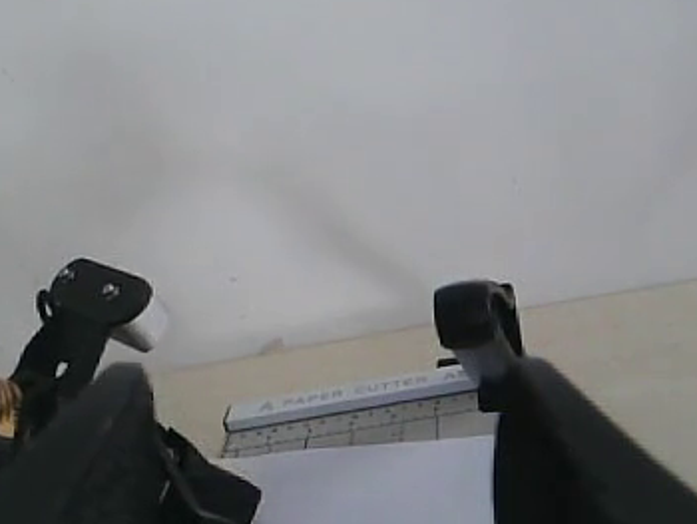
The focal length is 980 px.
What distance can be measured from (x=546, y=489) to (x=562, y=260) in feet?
2.100

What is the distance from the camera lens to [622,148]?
681mm

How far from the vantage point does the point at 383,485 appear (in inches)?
21.22

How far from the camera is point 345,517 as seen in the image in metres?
0.523

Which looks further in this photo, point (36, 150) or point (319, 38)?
point (36, 150)

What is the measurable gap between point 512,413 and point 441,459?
0.442 meters

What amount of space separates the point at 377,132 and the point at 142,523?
59.6cm

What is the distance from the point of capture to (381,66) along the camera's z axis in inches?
26.44

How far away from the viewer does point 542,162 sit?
2.271ft

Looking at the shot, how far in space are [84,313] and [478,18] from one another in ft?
1.091

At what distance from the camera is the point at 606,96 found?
2.182ft

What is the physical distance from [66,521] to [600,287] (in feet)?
2.234

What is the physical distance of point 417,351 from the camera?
2.398 feet

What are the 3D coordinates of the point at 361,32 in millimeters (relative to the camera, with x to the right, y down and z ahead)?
(9, -157, 662)

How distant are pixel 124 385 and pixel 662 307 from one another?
2.078ft

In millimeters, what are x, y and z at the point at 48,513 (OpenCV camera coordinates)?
(-25, 21, 84)

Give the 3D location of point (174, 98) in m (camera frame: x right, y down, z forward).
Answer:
(-0.126, -0.118, 0.699)

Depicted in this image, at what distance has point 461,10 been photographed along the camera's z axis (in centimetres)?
64.7

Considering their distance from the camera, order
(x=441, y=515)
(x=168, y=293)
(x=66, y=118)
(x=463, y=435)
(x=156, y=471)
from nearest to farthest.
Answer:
(x=156, y=471) → (x=441, y=515) → (x=463, y=435) → (x=66, y=118) → (x=168, y=293)

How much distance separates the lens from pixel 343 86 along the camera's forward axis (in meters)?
0.681

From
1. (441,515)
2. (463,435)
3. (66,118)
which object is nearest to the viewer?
(441,515)

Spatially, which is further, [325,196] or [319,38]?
[325,196]

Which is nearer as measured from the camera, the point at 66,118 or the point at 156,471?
the point at 156,471
